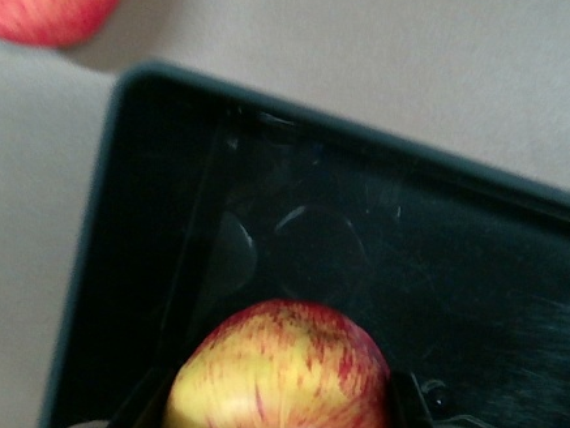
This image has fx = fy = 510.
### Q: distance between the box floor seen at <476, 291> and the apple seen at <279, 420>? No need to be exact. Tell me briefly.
About 161 mm.

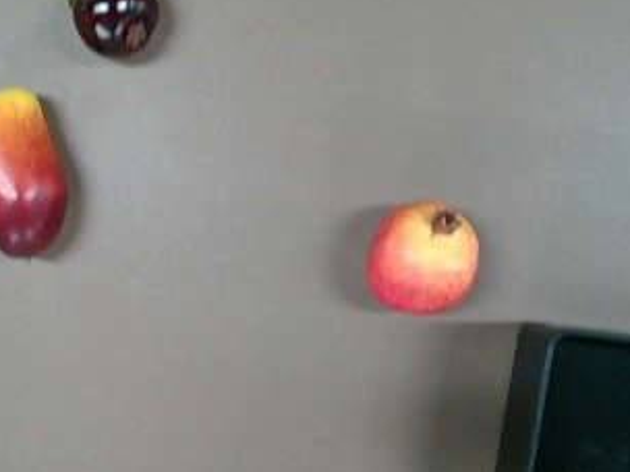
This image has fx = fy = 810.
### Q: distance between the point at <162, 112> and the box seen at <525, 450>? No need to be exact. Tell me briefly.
About 355 mm.

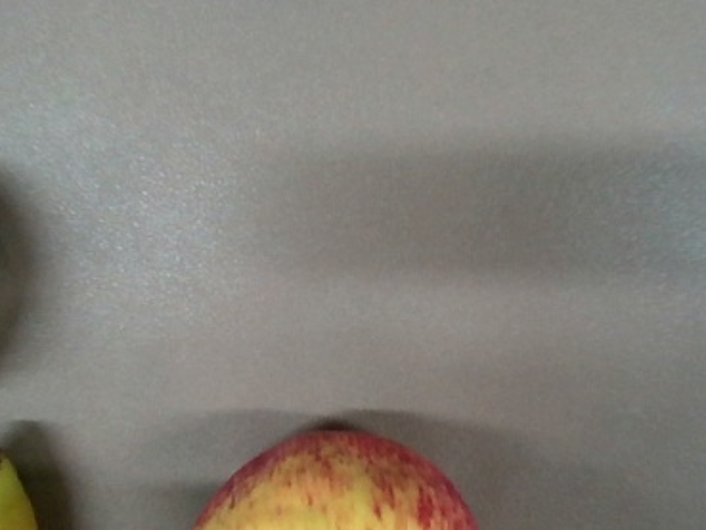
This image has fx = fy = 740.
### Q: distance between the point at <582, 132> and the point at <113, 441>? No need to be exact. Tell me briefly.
About 141 mm.

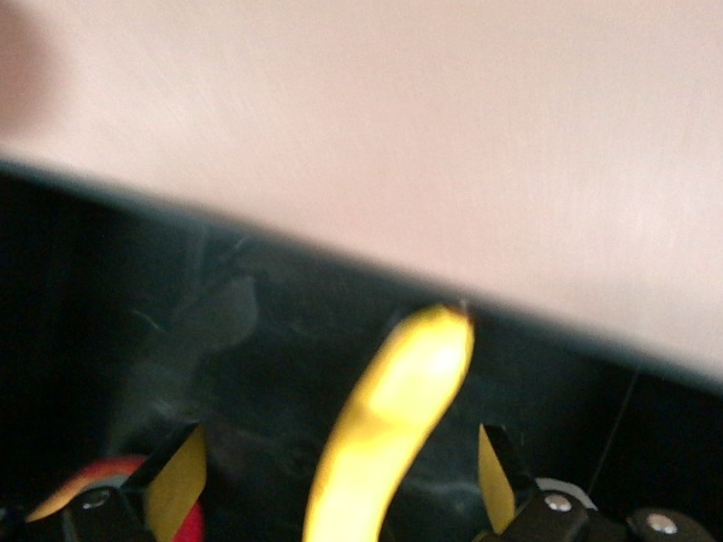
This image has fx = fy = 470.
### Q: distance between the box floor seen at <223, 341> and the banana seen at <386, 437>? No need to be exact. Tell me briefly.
About 98 mm.

